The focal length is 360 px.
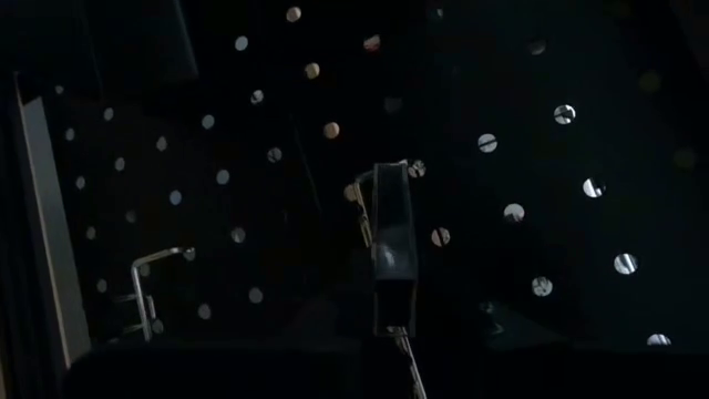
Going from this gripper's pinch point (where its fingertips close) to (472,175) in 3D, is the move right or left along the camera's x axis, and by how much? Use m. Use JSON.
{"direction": "right", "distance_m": 0.040}

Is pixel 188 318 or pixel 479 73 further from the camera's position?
pixel 188 318

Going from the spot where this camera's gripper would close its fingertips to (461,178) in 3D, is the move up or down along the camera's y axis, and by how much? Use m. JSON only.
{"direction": "up", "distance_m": 0.028}

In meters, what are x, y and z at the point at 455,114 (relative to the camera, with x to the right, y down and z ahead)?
(0.044, -0.038, 0.160)

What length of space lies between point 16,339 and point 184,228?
11.7 centimetres

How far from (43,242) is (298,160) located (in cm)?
17.4

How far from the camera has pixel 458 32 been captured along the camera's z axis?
0.16m

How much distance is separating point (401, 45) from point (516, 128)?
0.06 meters

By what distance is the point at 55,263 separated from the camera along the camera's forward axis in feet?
0.71

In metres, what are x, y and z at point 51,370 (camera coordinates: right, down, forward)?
(-0.175, 0.097, 0.203)

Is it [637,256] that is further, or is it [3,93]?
[3,93]

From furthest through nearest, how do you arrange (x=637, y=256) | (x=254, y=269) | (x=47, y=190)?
(x=47, y=190), (x=254, y=269), (x=637, y=256)

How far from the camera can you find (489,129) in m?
0.16

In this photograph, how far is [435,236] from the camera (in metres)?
0.16

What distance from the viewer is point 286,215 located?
0.18 m

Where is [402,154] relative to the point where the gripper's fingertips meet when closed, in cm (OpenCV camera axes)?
(1.0, -4.0, 5.6)

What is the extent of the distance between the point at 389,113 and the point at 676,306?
5.48 inches

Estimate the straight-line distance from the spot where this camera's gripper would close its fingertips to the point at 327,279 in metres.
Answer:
0.07

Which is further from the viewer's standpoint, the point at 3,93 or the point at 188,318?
the point at 3,93

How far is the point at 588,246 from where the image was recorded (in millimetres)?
146

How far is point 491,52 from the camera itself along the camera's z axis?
0.516 feet

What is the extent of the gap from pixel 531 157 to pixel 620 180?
0.04 metres

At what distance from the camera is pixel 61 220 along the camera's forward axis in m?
0.22

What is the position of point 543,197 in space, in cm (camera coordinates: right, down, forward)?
(7.8, -0.1, 15.0)

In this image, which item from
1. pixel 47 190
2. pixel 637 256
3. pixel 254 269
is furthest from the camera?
pixel 47 190

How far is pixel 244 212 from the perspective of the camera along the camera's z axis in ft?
0.61

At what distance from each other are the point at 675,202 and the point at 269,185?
0.17 meters
